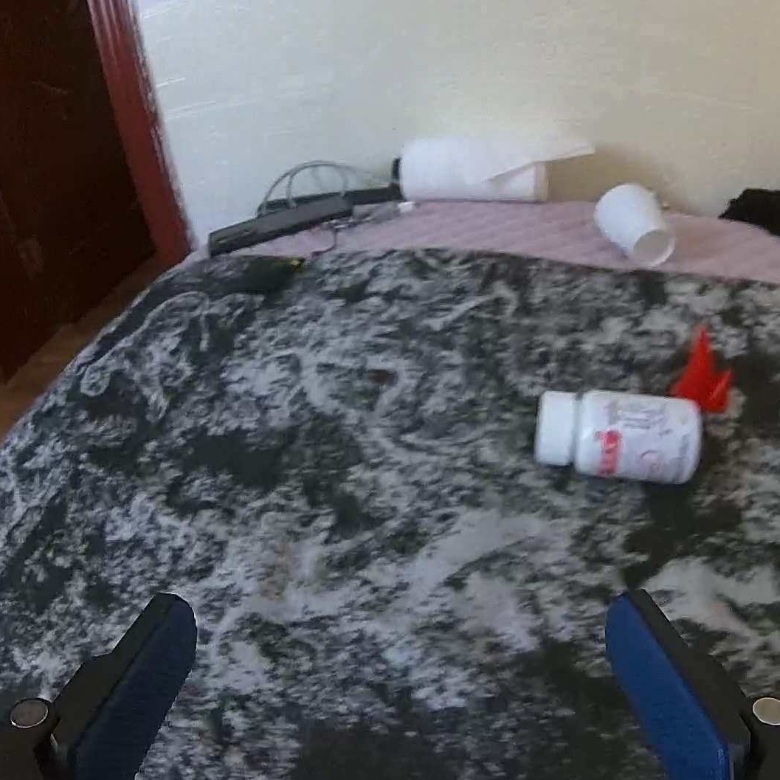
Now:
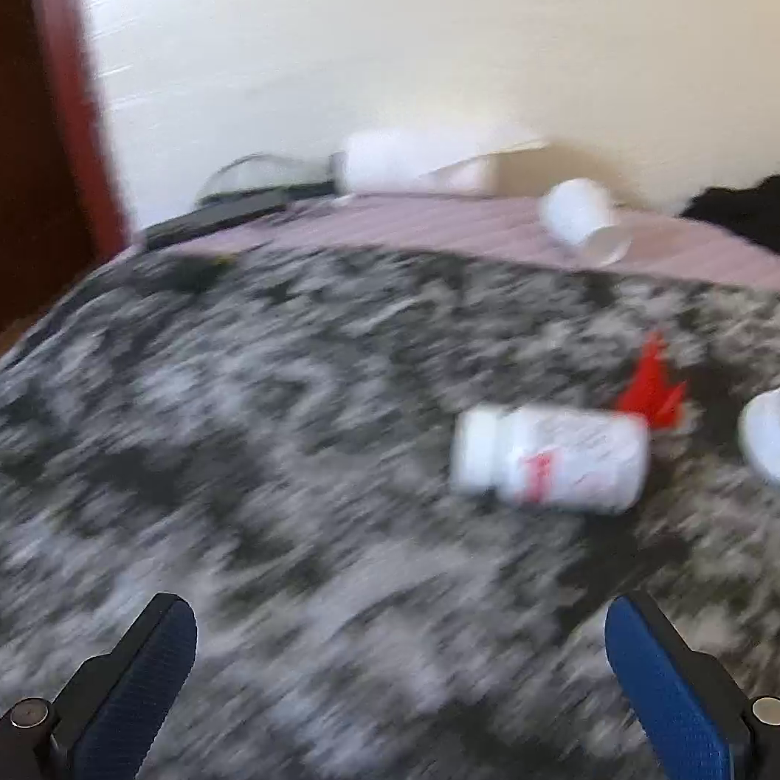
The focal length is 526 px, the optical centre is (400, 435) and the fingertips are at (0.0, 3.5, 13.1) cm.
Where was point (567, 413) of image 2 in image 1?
[630, 397]
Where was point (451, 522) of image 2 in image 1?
[532, 493]
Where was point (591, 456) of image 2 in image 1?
[653, 434]
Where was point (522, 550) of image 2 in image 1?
[593, 519]
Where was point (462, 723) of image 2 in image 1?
[550, 664]
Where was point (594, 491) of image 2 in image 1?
[658, 464]
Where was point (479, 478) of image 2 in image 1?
[558, 452]
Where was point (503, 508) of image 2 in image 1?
[577, 482]
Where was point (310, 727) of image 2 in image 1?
[415, 672]
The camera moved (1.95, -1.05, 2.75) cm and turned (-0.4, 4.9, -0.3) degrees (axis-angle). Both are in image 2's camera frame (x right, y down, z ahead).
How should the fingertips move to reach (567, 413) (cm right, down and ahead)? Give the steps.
Match in image 1: (630, 397)
Lens distortion: too large to triangulate
Estimated depth ≈ 22.1 cm
Right of the camera ≈ 7.3 cm
Down from the camera ≈ -0.9 cm
Offset = (right, down, depth) − fingertips = (7.3, -0.9, 22.1) − (0.0, 3.5, 13.1) = (7.3, -4.4, 9.0) cm
Would closing now pinch that exact spot? no
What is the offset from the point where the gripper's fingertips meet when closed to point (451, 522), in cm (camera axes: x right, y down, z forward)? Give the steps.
Match in image 1: (532, 493)
Lens distortion: too large to triangulate
Estimated depth ≈ 22.0 cm
Right of the camera = (x − centre x) × depth ÷ focal length = (451 − 400) × 22.0 ÷ 526 = 2.1 cm
Down from the camera = (y − centre y) × depth ÷ focal length = (522 − 435) × 22.0 ÷ 526 = 3.6 cm
Offset = (right, down, depth) − fingertips = (2.1, 3.6, 22.0) − (0.0, 3.5, 13.1) = (2.1, 0.1, 8.9) cm
Would closing now pinch that exact spot? no
